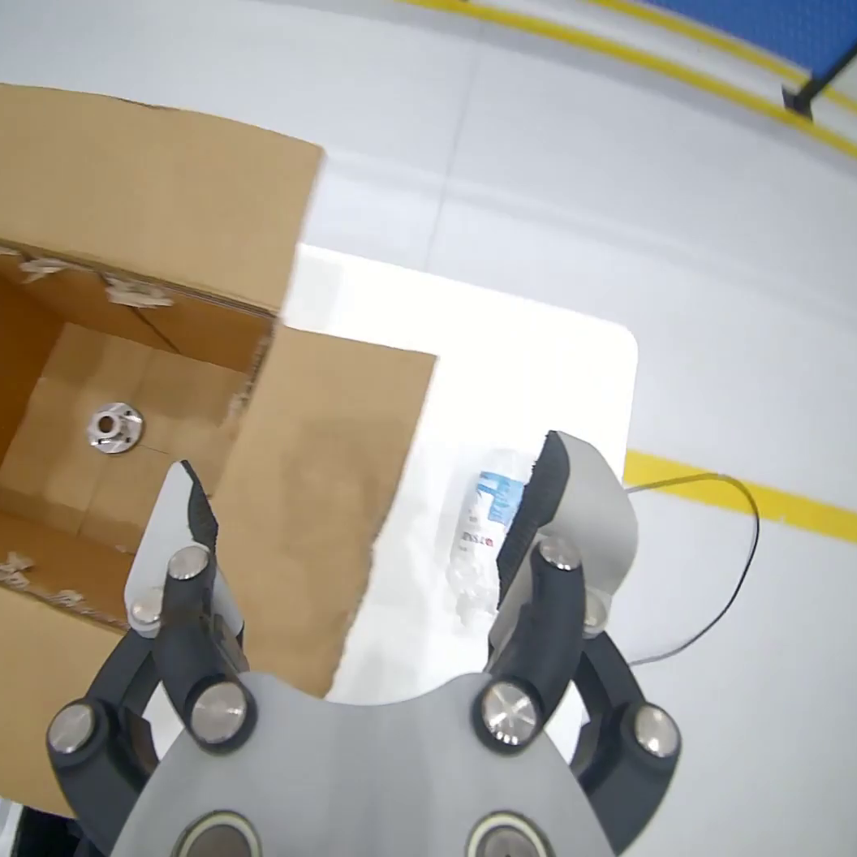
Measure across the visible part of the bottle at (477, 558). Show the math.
Real size ≈ 18.2 cm
Endpoints: (462, 621), (506, 450)
Size in the image = √((506 - 462)² + (621 - 450)²) = 177 px
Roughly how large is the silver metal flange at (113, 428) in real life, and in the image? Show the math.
Real size ≈ 5.9 cm
Endpoints: (87, 428), (142, 428)
Size in the image = 142 - 87 = 55 px
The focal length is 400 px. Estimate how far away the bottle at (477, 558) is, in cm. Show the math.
Distance from the camera = focal length × real size / size in the image = 400 × 18.2 / 177 = 41.1 cm
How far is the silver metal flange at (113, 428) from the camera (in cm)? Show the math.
Distance from the camera = focal length × real size / size in the image = 400 × 5.9 / 55 = 42.9 cm
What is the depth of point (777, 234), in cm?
130.2
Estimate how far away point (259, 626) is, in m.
0.24
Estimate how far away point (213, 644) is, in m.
0.07
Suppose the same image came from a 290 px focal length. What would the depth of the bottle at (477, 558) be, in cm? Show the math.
Distance from the camera = focal length × real size / size in the image = 290 × 18.2 / 177 = 29.8 cm
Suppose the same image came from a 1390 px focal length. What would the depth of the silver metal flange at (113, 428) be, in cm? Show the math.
Distance from the camera = focal length × real size / size in the image = 1390 × 5.9 / 55 = 149.1 cm
